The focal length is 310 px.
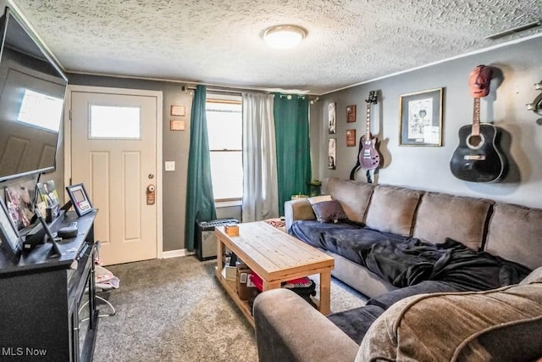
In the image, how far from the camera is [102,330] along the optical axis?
7.44 feet

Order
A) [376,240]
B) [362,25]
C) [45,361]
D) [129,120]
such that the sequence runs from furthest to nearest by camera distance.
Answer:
[129,120] → [376,240] → [362,25] → [45,361]

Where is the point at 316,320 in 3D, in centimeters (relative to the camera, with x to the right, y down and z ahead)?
(18, 55, 121)

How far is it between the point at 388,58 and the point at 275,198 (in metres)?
2.29

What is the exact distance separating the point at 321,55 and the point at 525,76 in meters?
1.60

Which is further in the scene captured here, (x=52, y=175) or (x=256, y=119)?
(x=256, y=119)

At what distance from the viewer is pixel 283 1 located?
175 cm

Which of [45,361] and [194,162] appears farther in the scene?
[194,162]

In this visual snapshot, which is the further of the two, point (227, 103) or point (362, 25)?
point (227, 103)

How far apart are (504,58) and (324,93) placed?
2.43 metres

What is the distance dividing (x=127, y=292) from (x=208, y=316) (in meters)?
0.94

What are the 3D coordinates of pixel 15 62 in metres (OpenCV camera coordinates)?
(-1.28, -0.59, 1.53)

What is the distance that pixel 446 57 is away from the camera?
2.85m

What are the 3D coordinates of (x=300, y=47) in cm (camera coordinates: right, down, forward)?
(24, -111, 256)

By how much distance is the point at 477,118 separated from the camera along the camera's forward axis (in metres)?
2.63

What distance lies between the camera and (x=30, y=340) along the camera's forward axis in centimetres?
127

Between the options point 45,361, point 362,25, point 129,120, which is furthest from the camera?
point 129,120

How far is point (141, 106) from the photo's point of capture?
143 inches

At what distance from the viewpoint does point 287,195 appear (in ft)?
14.7

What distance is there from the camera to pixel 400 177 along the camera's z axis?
3484mm

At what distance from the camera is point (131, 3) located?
179 cm

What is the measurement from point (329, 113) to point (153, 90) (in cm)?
244

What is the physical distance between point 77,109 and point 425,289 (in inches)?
145
